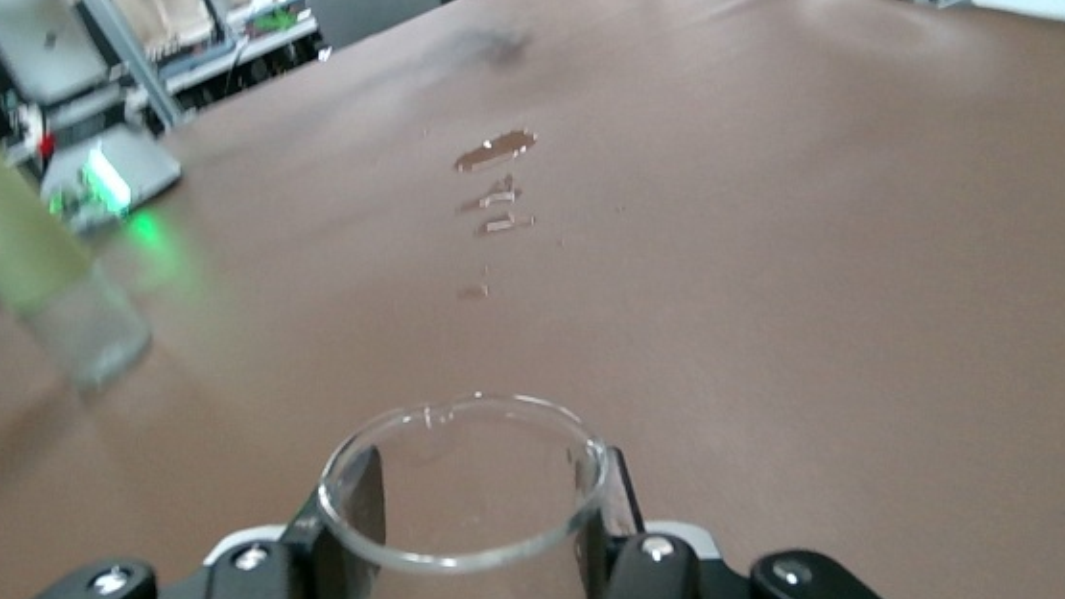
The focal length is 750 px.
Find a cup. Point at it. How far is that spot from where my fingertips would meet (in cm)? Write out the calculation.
Where the fingertips would meet: pixel (481, 480), depth ≈ 16.4 cm
Cup: pixel (469, 557), depth ≈ 11.4 cm
Ahead = object depth - fingertip depth = 11.4 - 16.4 = -5.0 cm
Right of the fingertips ≈ 0.1 cm
Down from the fingertips ≈ -0.6 cm
Total distance = √(ahead² + right² + down²) = √((-5.0)² + 0.1² + (-0.6)²) = 5.0 cm
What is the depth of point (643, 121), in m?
0.66
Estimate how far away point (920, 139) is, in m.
0.46
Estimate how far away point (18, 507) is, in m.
0.49
